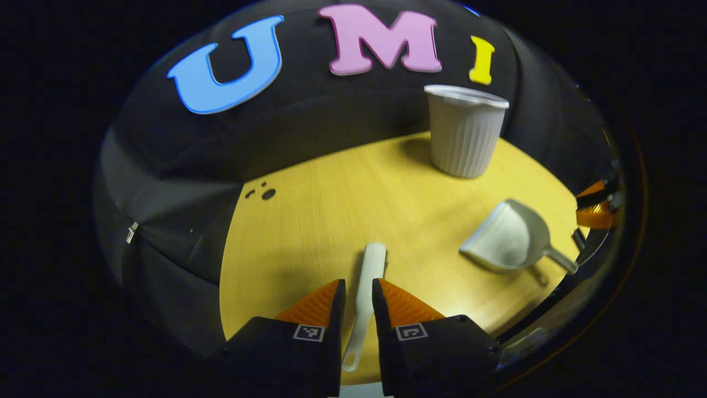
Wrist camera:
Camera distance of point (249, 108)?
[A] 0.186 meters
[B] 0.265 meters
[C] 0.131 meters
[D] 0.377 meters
D

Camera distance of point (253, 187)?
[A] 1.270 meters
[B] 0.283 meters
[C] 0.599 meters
C

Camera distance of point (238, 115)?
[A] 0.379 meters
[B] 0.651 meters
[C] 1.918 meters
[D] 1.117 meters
A

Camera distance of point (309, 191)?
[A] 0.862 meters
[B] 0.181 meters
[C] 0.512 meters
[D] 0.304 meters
C

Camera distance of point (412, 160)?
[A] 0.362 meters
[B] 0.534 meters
B

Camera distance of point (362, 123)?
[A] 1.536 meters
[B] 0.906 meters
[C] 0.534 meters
C

